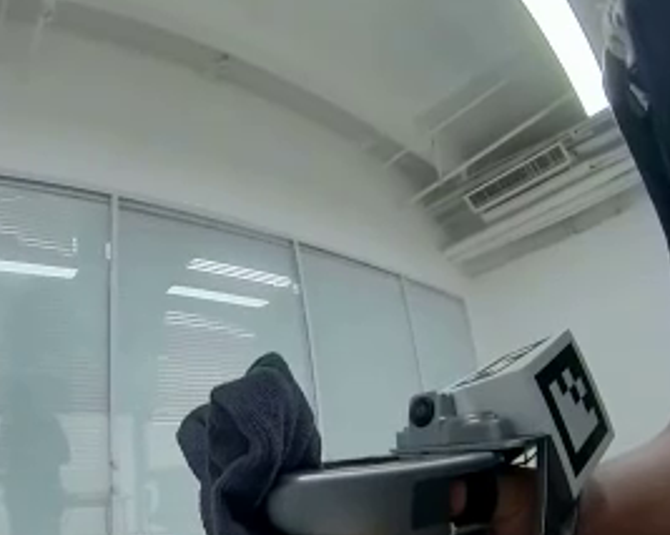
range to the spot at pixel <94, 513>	0.910 metres
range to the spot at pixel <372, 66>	2.410 metres
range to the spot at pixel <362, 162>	3.085 metres
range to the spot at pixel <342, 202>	2.654 metres
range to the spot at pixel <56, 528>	0.795 metres
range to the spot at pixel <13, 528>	0.694 metres
